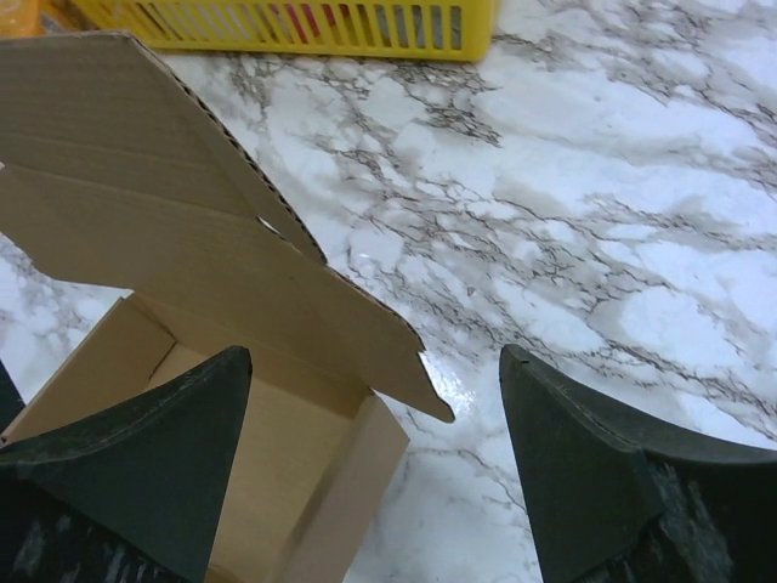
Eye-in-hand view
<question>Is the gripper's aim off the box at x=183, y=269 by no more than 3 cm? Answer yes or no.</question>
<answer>No.</answer>
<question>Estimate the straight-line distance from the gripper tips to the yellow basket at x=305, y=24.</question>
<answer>Roughly 34.0 cm.</answer>
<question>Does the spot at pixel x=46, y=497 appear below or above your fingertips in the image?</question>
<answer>Below.</answer>
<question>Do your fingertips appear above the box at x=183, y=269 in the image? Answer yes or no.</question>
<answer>No.</answer>
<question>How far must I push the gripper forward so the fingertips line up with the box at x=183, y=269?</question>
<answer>Roughly 4.6 cm.</answer>
